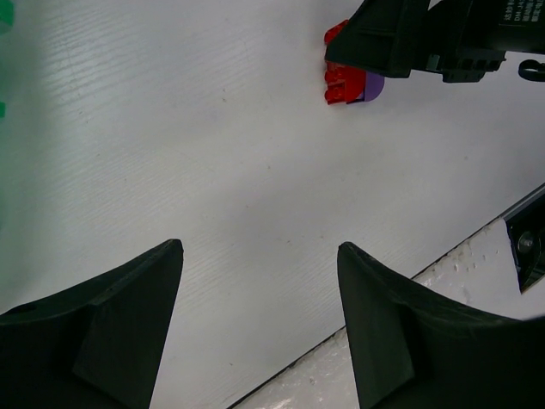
At what distance from the camera does pixel column 368, row 170 appear?
33.5cm

Determine whether pixel column 144, row 130 or pixel column 449, row 175 is closer to the camera.
pixel column 144, row 130

Estimate the camera's range to pixel column 435, row 96.
34.6cm

How far does the camera sit from pixel column 244, row 269?
30.9cm

Which is more close to camera, pixel column 175, row 256 or pixel column 56, row 128?
pixel column 175, row 256

